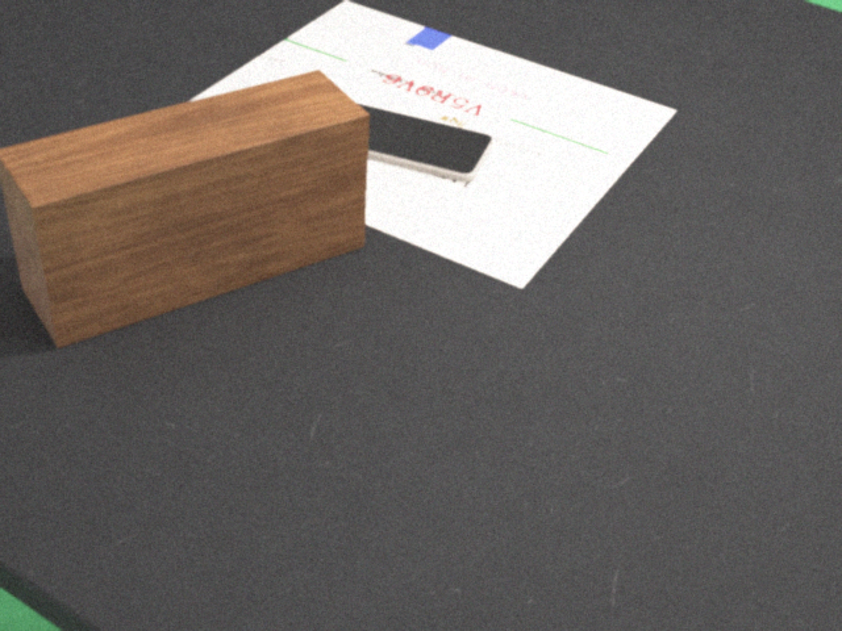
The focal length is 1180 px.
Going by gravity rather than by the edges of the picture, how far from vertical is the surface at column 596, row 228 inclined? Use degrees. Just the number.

90

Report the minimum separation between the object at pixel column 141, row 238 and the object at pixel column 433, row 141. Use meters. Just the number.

0.071

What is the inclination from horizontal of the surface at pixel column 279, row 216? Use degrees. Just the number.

90

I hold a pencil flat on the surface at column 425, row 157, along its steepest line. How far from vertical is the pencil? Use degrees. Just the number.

89

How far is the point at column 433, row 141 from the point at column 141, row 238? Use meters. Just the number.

0.319

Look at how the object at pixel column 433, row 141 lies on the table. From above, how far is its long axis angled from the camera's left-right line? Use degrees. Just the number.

19

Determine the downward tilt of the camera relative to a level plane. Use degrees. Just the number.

40

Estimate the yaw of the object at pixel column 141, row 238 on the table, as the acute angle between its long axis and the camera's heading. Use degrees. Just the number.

54

